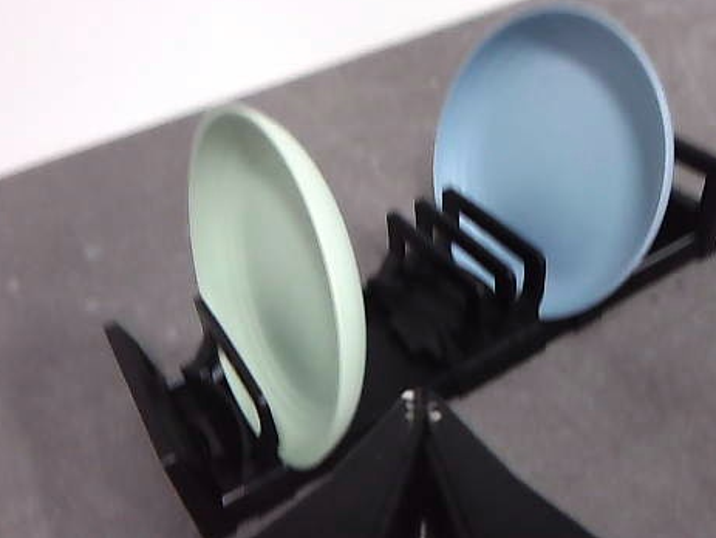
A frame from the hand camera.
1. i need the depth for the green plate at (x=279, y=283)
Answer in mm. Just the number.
430
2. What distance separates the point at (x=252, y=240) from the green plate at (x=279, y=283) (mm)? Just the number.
37
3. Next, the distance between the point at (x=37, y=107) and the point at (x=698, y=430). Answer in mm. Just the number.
672
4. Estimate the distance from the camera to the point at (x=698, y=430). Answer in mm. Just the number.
389
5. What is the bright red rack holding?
The rack is black, not red; it holds two dishes.
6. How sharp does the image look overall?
It looks soft and slightly blurry, with little fine detail.
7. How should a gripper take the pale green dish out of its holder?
Pinch it gently by its exposed rim and lift it straight out of the slot.
